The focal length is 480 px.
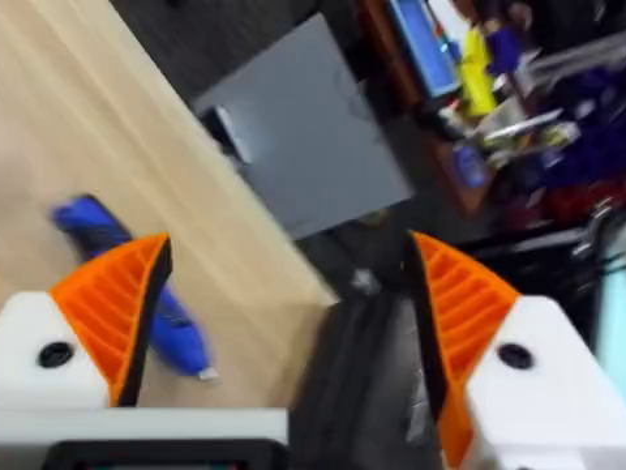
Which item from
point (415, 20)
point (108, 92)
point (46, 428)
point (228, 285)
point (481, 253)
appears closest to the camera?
point (46, 428)

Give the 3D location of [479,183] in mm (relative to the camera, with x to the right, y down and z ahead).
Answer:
(480, -150, 1419)

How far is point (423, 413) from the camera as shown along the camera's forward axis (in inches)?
22.44

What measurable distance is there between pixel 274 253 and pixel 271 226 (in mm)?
38

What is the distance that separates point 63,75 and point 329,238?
1.722 m

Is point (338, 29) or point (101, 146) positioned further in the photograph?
point (338, 29)

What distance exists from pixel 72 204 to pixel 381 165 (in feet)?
3.807

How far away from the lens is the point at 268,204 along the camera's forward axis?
1856mm

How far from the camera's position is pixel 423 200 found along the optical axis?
9.361 feet

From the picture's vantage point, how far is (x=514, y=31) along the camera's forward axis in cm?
196.0

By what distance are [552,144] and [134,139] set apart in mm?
1453

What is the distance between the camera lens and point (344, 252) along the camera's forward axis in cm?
221.4

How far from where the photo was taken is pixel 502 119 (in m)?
1.631

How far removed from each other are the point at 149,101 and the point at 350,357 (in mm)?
385

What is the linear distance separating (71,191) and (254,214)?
237 millimetres

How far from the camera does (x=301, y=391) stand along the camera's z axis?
1.942 feet

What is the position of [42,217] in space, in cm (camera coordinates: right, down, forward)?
(-25.2, -1.6, 42.8)

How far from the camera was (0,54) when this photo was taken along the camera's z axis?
1.397ft

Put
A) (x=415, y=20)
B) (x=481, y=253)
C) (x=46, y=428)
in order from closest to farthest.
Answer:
(x=46, y=428) < (x=415, y=20) < (x=481, y=253)

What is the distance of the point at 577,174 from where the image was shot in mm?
2542

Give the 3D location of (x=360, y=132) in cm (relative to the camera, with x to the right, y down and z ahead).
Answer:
(14.4, -31.6, 147.8)

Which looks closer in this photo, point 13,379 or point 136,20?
point 13,379

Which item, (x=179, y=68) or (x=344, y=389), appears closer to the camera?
(x=344, y=389)
